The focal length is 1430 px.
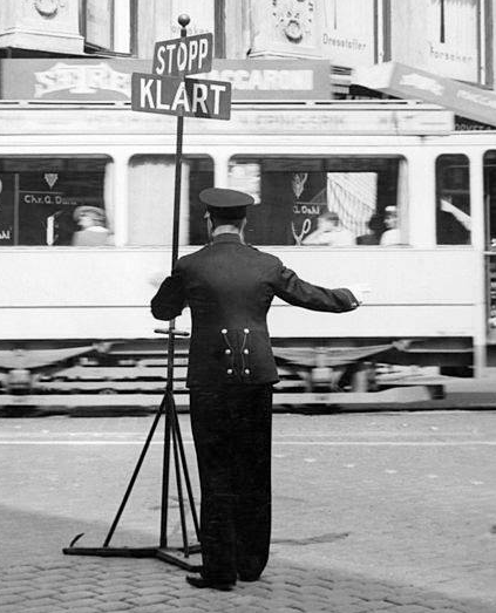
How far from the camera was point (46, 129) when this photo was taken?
15507 millimetres

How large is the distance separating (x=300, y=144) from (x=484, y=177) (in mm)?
2182

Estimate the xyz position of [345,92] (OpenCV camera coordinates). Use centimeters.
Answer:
(162, -356, 2350)

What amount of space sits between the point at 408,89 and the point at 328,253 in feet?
8.19

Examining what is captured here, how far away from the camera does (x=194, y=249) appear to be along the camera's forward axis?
51.7 feet

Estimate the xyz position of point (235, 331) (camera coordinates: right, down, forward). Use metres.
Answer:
(-0.06, 0.12, 7.00)

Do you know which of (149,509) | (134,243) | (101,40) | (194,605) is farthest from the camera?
(101,40)

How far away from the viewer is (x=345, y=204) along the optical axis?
16.0m

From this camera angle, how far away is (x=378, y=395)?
17.5 m

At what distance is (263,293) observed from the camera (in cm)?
709

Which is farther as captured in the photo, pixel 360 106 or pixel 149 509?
pixel 360 106

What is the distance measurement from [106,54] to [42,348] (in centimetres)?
771

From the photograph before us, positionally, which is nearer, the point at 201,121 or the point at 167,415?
the point at 167,415

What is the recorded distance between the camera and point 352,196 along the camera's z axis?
1605 centimetres

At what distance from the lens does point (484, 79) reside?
2622 cm

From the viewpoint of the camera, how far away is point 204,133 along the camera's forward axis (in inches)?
625

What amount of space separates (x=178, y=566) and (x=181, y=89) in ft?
9.07

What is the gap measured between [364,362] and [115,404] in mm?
2868

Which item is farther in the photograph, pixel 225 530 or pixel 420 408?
pixel 420 408

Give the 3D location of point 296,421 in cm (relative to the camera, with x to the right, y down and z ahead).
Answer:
(50, 119, 1496)

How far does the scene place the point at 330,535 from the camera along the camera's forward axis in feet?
27.6

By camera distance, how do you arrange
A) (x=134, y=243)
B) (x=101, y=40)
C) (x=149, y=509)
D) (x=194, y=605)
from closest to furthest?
(x=194, y=605) < (x=149, y=509) < (x=134, y=243) < (x=101, y=40)

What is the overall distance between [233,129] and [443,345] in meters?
3.40
